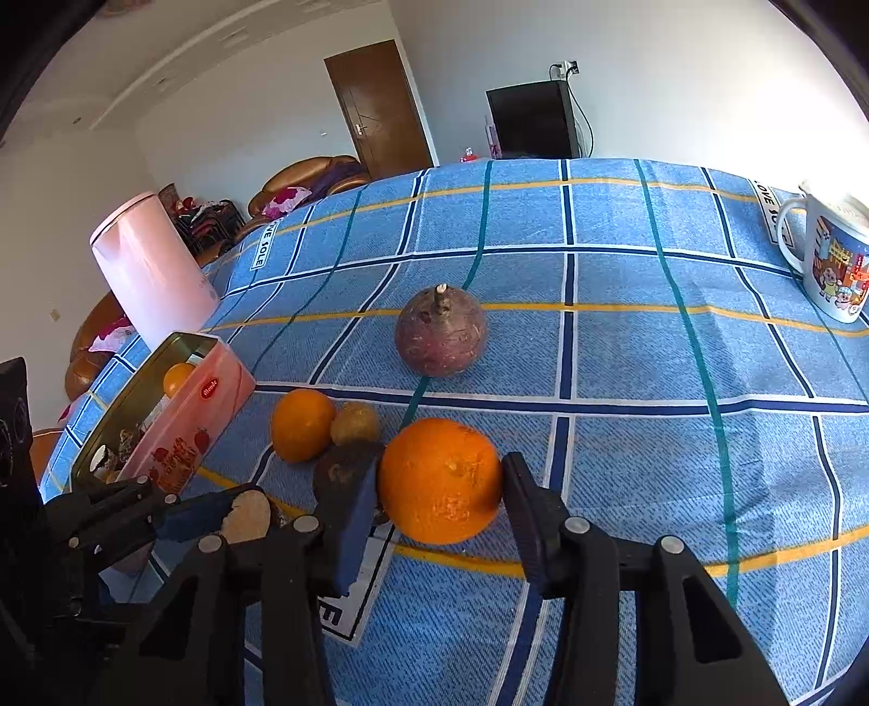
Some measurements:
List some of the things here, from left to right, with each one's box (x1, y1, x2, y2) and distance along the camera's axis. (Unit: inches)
- small brown fruit: [220, 490, 272, 544], 4.5 in
- brown leather sofa: [235, 155, 371, 242], 117.6 in
- pink cushion: [262, 186, 311, 219], 111.4 in
- dark round fruit: [312, 441, 388, 525], 5.1 in
- small brown fruit: [330, 401, 380, 445], 6.1 in
- purple round vegetable: [395, 284, 488, 377], 6.3 in
- black television: [487, 80, 582, 159], 48.6 in

